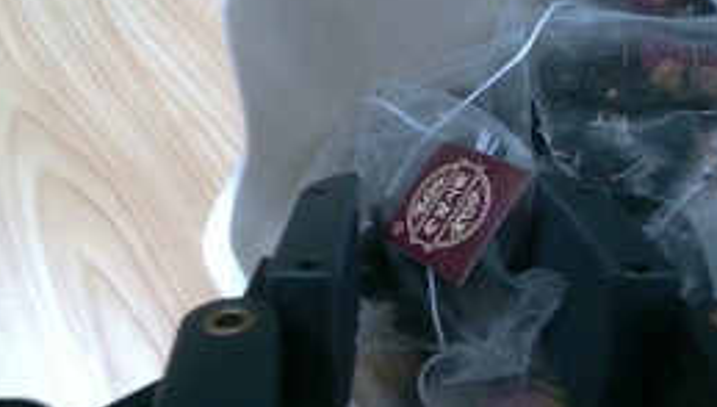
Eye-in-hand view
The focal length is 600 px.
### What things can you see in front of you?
I can see sheer tea bags with strings, a dark red tag with a printed emblem, a white container, a light wood-grain surface and my black gripper jaws.

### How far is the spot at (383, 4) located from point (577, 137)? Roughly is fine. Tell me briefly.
Just about 0.04m.

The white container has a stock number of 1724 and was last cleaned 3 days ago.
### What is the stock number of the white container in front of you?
The white container's stock number is 1724.

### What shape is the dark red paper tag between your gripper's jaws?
The tag is a flat, roughly square piece with four straight sides.

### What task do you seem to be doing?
Picking up a tea bag

